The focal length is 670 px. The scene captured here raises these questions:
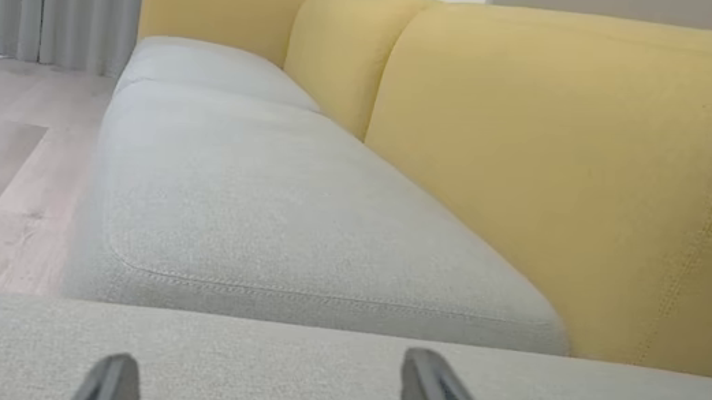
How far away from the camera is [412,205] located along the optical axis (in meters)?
1.01

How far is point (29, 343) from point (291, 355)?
6.69 inches

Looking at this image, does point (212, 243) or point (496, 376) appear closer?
point (496, 376)

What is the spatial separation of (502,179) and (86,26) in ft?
10.26

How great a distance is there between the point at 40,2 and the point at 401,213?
326.4 cm

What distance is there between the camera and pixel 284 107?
1.60 meters

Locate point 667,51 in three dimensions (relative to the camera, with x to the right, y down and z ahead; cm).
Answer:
(36.9, -17.3, 89.0)

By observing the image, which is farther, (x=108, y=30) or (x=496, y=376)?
(x=108, y=30)

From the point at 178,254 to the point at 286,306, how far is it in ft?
0.39

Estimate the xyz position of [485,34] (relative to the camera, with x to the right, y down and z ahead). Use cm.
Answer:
(23.0, -29.4, 132.2)

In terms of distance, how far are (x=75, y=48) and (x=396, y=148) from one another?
2.70 metres

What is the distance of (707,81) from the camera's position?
798 millimetres

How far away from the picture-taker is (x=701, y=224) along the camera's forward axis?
75.0cm

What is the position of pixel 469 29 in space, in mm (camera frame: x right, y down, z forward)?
(211, -321, 1393)

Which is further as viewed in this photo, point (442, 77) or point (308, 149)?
point (442, 77)

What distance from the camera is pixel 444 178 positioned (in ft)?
4.21

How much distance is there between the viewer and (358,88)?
187.7cm

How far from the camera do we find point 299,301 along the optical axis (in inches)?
26.23

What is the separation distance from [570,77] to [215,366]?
30.29 inches

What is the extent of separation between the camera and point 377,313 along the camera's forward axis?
69.4 cm

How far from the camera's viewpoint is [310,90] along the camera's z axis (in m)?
2.37

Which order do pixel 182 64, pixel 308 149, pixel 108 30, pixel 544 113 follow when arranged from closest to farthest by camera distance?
pixel 544 113, pixel 308 149, pixel 182 64, pixel 108 30

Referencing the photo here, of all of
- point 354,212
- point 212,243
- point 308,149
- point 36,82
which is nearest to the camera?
point 212,243
